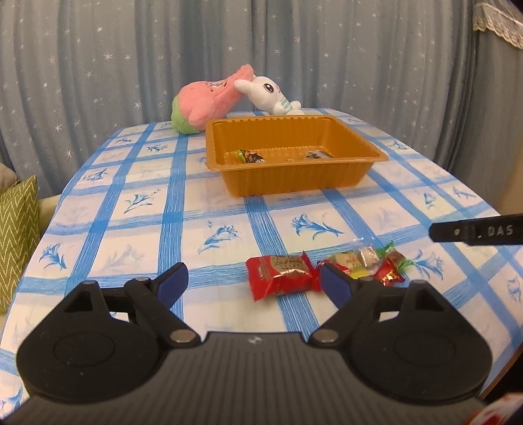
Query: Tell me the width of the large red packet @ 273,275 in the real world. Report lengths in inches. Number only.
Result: 1.4
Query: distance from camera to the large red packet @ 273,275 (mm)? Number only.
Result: 204
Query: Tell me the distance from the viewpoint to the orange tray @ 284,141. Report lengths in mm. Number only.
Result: 487
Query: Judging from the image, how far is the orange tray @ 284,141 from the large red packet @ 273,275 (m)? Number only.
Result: 0.346
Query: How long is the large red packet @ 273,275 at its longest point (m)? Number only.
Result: 0.061
